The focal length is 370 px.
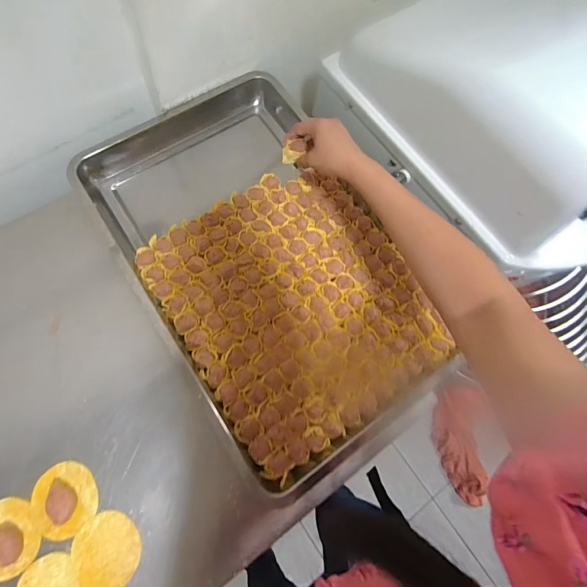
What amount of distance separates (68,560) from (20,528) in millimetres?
73

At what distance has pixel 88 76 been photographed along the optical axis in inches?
19.56

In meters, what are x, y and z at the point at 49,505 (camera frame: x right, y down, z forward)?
(-0.302, 0.259, 0.449)

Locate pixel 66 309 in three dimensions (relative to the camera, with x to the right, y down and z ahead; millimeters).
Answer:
(-341, 23, 526)

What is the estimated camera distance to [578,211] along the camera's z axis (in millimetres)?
490

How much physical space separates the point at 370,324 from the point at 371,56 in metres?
0.488

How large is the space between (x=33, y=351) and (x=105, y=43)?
453mm

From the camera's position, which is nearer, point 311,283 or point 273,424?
point 273,424

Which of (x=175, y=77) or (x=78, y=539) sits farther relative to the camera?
(x=175, y=77)

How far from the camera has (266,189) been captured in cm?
58.6

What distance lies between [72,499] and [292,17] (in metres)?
0.794

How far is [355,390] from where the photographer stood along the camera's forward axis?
20.67 inches

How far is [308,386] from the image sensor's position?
20.49 inches

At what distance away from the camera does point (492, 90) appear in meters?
0.536

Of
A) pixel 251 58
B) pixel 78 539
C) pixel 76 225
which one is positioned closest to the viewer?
pixel 78 539

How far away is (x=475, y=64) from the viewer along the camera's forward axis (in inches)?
22.00

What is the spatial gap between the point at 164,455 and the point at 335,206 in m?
0.443

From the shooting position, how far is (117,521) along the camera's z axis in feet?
1.547

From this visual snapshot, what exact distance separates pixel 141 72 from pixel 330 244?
0.396 metres

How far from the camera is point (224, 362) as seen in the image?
0.512 meters

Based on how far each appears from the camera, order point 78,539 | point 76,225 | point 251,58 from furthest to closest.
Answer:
point 251,58 → point 76,225 → point 78,539

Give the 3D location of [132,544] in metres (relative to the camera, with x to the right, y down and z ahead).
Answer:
(-0.204, 0.313, 0.469)

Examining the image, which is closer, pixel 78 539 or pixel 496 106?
pixel 78 539
